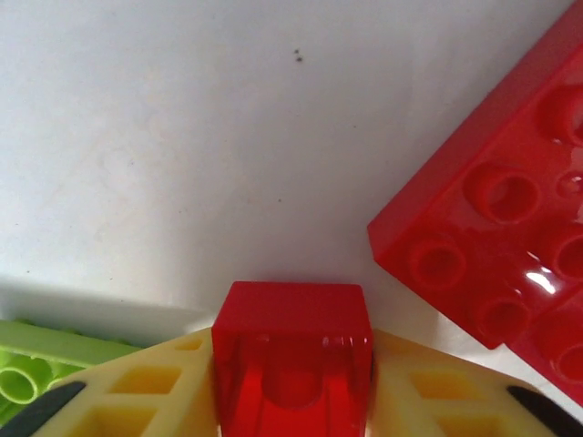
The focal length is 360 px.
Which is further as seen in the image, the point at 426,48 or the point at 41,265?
the point at 41,265

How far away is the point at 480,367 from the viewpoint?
0.229 ft

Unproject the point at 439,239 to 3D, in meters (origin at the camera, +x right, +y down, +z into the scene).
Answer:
(0.027, 0.004, 0.064)

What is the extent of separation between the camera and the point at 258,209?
0.284 feet

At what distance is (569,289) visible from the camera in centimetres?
6.5

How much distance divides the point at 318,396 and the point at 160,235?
0.054 meters

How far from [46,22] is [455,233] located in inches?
3.81

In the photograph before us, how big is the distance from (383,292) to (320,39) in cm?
6.0

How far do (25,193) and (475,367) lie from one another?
114 millimetres

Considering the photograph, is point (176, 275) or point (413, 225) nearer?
point (413, 225)

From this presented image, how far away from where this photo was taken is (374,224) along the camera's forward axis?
81 millimetres

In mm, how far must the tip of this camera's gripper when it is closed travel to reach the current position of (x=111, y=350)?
51

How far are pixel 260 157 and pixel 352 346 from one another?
46mm

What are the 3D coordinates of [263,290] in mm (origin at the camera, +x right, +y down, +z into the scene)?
(-6, 17, 86)

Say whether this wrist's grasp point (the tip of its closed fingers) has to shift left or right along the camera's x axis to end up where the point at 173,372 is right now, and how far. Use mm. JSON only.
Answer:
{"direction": "left", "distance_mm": 24}

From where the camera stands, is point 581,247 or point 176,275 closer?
point 581,247

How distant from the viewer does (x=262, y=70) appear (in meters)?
0.076

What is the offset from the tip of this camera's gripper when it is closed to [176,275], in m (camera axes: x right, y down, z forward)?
(-0.032, -0.018, 0.002)

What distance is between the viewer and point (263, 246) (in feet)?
0.294

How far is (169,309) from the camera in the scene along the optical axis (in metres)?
0.100

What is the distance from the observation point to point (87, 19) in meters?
0.077

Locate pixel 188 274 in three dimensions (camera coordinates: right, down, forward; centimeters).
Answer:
(-2.7, 1.5, 9.5)

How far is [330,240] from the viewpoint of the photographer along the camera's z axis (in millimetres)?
87

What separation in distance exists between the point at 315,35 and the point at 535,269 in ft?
0.205
